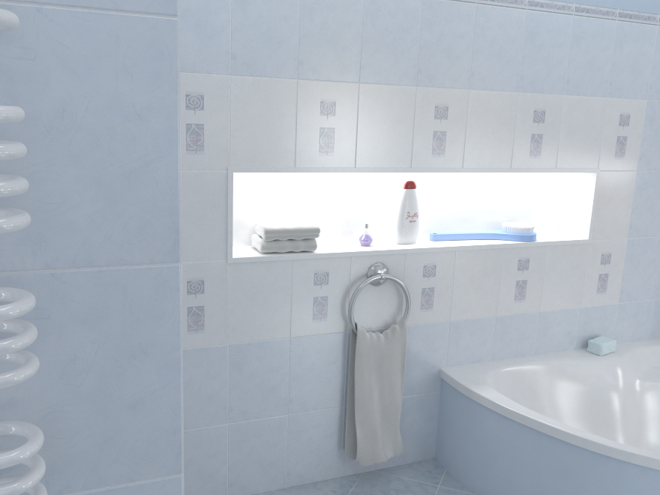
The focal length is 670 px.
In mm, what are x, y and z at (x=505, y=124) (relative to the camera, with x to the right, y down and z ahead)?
(754, -526, 2872)

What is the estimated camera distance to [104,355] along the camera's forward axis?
93cm

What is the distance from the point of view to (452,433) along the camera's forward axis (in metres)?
2.92

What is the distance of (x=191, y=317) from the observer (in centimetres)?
247

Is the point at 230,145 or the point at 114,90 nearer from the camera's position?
the point at 114,90

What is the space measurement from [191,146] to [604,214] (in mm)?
2008

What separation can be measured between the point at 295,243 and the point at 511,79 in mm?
1166

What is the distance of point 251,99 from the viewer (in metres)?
2.40

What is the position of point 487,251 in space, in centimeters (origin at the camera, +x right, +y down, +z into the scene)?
(70, 2, 297)

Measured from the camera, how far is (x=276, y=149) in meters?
2.48

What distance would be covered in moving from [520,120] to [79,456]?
7.99ft

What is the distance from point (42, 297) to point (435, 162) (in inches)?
82.6

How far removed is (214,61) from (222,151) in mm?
307

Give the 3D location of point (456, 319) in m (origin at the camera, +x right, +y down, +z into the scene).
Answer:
(0.56, 0.32, 2.97)

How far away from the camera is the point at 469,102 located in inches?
109

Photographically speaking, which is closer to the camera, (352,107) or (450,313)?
(352,107)

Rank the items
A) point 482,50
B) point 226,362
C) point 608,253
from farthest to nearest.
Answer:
1. point 608,253
2. point 482,50
3. point 226,362

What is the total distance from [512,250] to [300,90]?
1.24 metres

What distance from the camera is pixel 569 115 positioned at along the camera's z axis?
118 inches

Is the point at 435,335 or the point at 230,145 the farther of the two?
the point at 435,335

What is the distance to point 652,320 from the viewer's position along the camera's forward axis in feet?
11.5

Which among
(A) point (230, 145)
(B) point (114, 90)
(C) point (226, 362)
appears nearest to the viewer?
(B) point (114, 90)

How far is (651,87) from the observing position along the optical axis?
10.4 ft
